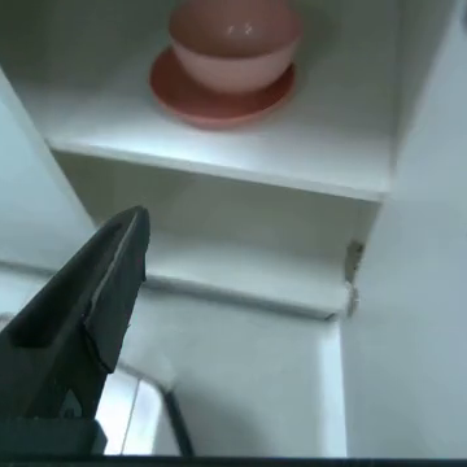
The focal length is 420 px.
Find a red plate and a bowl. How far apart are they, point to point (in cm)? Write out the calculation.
Red plate: pixel (214, 110), depth ≈ 46.9 cm
Bowl: pixel (235, 36), depth ≈ 50.5 cm
Gap across the image ≈ 10.2 cm
Depth gap = 50.5 - 46.9 = 3.6 cm
Distance = sqrt(gap across the image^2 + depth gap^2) = sqrt(10.2^2 + 3.6^2) = 10.8 cm
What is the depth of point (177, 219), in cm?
74.6
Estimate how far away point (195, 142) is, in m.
0.464
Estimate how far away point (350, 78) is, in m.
0.545
